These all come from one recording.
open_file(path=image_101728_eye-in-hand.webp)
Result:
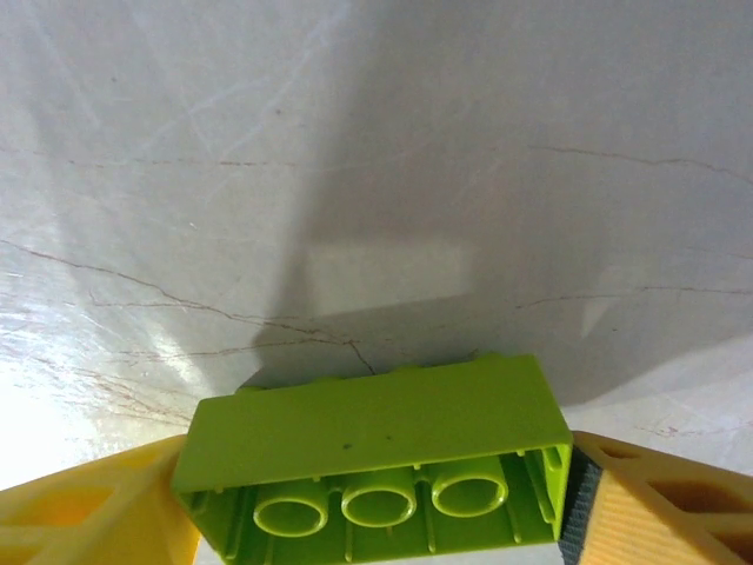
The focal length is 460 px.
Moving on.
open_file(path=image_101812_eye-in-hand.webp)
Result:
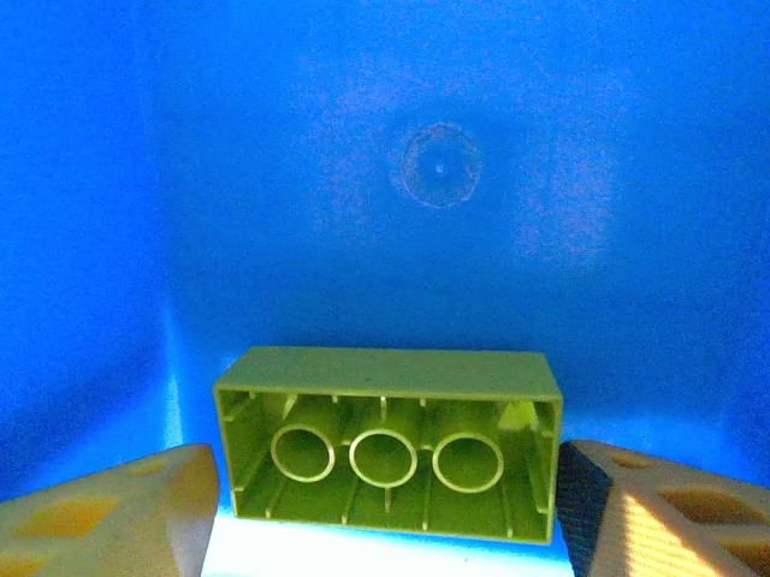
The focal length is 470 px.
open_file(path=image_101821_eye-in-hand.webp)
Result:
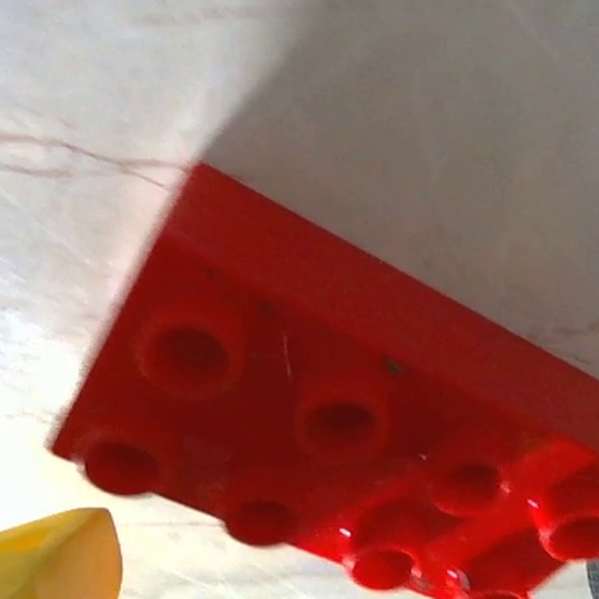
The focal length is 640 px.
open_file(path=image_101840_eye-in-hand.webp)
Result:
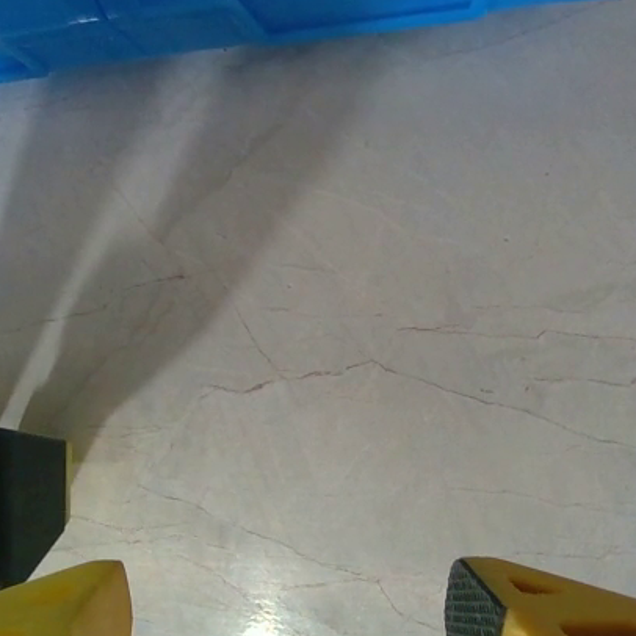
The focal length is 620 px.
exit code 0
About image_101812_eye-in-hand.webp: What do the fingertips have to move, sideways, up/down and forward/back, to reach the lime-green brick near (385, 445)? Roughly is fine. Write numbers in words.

Left: zero millimetres, up: one millimetre, forward: six millimetres

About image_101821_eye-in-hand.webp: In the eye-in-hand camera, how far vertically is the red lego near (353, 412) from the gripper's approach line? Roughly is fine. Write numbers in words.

Up: thirty-one millimetres

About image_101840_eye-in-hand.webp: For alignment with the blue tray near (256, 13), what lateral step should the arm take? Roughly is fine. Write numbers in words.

Left: nine millimetres

